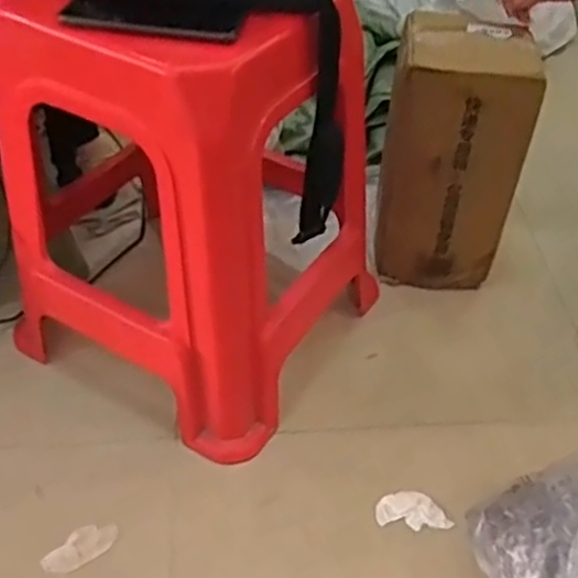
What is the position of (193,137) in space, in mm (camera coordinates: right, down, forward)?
(-88, -140, 689)

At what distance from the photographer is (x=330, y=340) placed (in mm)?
1063

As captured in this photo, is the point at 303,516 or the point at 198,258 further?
the point at 303,516

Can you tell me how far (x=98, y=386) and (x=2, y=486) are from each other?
17.2 cm

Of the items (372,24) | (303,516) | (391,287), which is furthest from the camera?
(372,24)

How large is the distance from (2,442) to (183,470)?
0.821 feet

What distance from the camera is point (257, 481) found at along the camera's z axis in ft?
2.927

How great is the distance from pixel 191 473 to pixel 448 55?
618 millimetres

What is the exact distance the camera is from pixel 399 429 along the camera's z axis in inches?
37.75

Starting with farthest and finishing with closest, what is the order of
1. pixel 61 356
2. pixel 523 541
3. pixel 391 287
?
pixel 391 287, pixel 61 356, pixel 523 541

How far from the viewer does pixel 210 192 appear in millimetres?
720

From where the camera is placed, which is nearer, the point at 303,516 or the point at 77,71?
the point at 77,71

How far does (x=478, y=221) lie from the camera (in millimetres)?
1076

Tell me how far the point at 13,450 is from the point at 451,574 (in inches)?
22.47

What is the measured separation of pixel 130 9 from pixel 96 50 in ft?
0.333

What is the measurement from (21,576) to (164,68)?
0.573 meters

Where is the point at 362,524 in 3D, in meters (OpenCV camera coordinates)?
(0.089, 0.283, 0.874)

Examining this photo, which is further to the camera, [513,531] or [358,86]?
[358,86]

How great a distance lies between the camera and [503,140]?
974mm

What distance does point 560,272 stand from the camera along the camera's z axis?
4.084 ft

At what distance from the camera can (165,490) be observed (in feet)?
2.949

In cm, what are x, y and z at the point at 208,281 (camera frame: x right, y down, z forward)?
(-8.5, -0.8, 78.3)

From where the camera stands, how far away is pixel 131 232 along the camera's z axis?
1.234 meters
